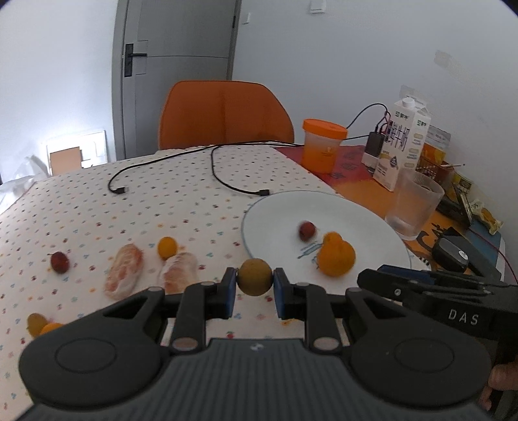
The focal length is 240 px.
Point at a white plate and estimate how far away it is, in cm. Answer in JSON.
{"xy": [270, 224], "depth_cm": 30.1}
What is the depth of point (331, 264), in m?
0.248
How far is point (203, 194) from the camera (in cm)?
37.9
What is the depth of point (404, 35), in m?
0.558
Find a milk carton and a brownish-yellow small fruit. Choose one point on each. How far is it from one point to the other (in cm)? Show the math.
Milk carton: pixel (409, 124), depth ≈ 41.4 cm
Brownish-yellow small fruit: pixel (254, 274), depth ≈ 13.8 cm
Difference across the image ≈ 40.0 cm
Depth difference = 41.4 − 13.8 = 27.6 cm
Straight-line distance = √(difference across the image² + depth difference²) = √(40.0² + 27.6²) = 48.6 cm
